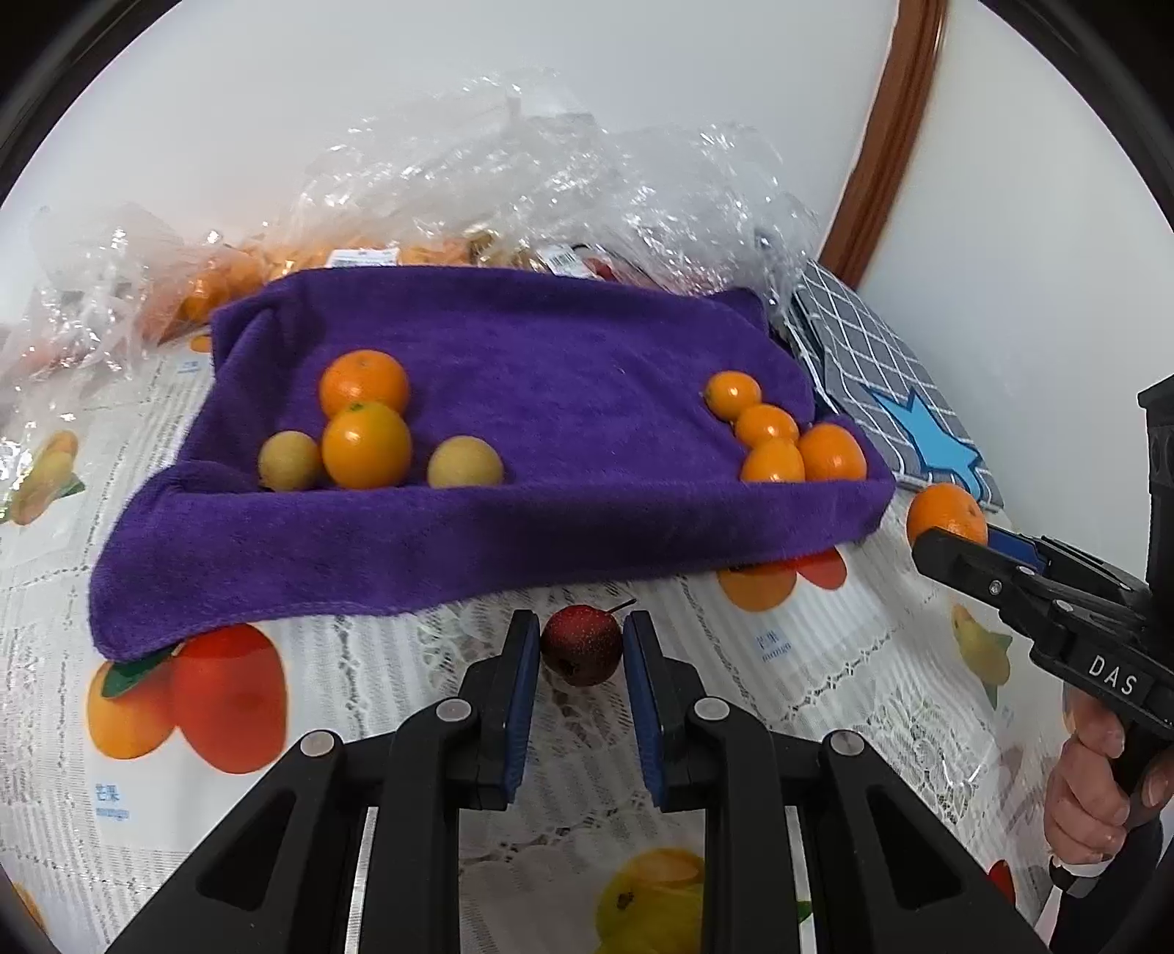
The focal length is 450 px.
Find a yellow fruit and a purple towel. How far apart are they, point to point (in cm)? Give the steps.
Yellow fruit: at (462, 461), depth ~ 15.3 cm
Purple towel: at (580, 379), depth ~ 25.0 cm
Gap across the image ~ 7.1 cm
Depth gap = 25.0 - 15.3 = 9.7 cm
Straight-line distance = sqrt(gap across the image**2 + depth gap**2) = sqrt(7.1**2 + 9.7**2) = 12.0 cm
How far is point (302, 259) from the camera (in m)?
0.252
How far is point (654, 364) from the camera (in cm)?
28.5
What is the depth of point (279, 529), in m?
0.108
